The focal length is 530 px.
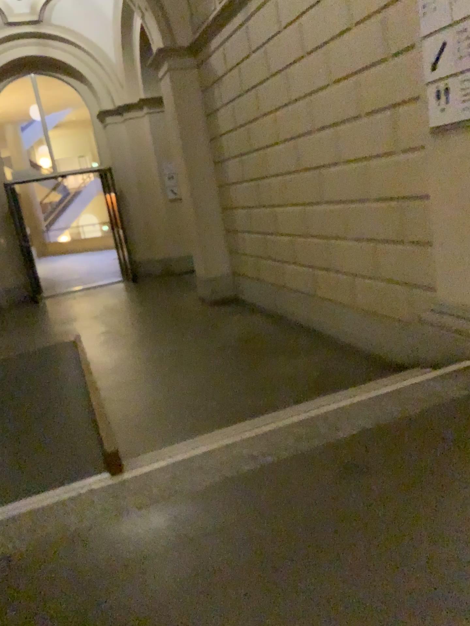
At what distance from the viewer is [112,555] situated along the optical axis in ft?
5.48

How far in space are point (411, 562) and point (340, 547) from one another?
0.20 metres

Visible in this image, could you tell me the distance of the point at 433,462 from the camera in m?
1.87

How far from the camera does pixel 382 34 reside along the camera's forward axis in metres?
3.10

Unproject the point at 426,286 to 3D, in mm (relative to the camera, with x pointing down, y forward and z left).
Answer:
(-124, 3240, -1183)

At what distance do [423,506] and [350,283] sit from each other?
2.67m

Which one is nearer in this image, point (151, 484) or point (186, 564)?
point (186, 564)

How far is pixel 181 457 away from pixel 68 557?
64 centimetres

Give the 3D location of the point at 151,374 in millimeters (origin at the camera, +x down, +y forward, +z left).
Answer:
(578, 4469, 697)

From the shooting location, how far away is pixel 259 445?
219 centimetres

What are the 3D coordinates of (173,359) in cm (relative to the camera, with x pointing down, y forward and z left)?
(48, 477, 54)

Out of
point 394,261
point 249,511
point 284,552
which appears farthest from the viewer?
point 394,261

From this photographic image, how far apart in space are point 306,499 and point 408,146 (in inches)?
86.9

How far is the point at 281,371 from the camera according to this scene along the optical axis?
407 cm

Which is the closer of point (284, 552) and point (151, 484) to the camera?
point (284, 552)

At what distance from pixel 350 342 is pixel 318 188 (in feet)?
4.22

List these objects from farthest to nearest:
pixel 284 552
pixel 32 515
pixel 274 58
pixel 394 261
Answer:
pixel 274 58, pixel 394 261, pixel 32 515, pixel 284 552

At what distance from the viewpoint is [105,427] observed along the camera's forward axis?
281 cm

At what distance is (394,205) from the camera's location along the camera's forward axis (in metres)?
3.38

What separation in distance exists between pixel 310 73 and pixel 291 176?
0.94m

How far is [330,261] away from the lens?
173 inches

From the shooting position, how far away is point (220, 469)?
2059mm

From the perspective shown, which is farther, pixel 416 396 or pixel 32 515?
pixel 416 396
